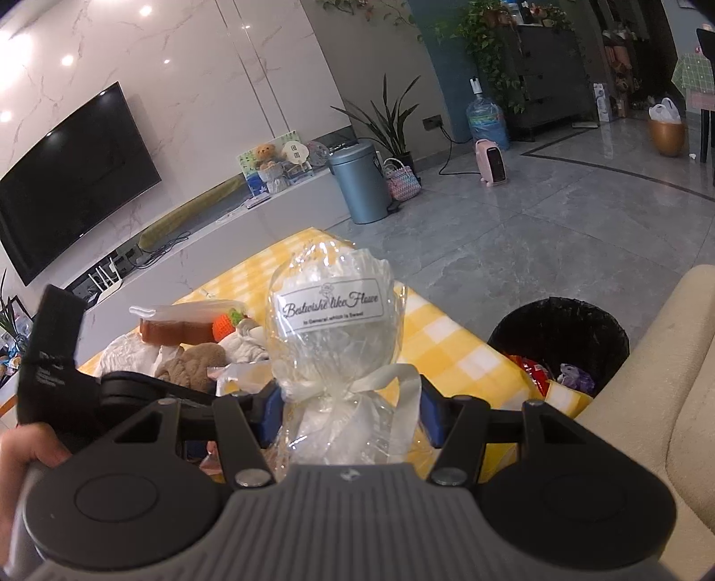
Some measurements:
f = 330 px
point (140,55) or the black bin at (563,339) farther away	point (140,55)
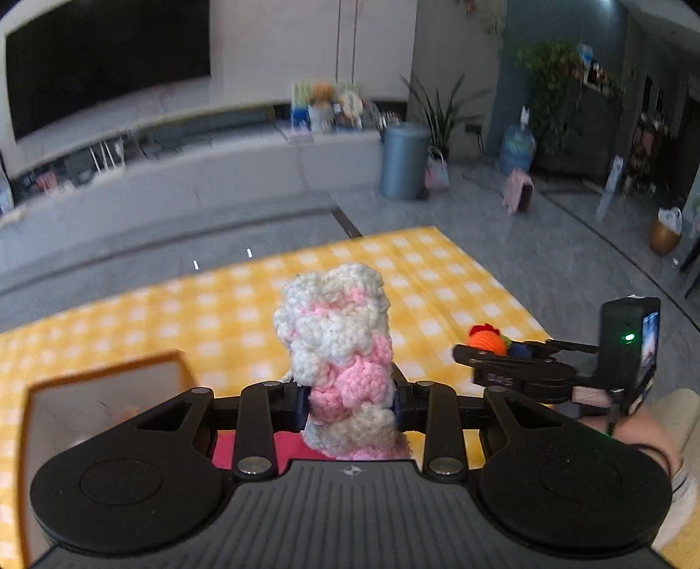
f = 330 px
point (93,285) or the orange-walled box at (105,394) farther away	point (93,285)
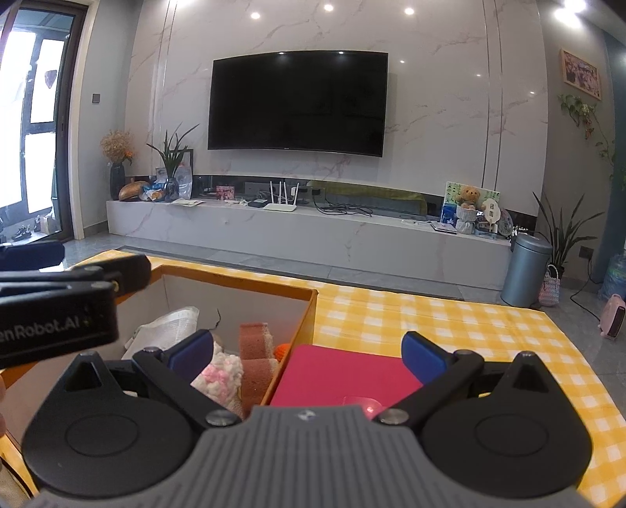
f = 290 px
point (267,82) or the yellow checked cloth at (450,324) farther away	point (267,82)
